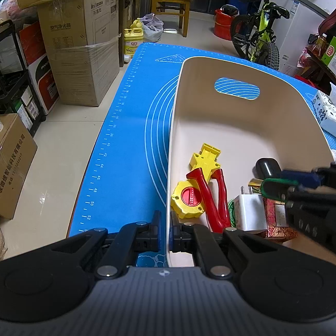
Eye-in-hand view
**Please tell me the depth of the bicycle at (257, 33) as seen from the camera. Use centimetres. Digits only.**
79.1

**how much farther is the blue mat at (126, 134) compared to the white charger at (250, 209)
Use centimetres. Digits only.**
9.5

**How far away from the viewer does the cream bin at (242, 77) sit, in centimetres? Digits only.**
26.6

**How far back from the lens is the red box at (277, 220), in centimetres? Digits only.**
20.8

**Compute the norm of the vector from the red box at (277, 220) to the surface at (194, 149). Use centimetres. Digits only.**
16.3

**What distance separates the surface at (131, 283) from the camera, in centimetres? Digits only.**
5.3

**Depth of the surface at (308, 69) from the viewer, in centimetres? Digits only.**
93.7

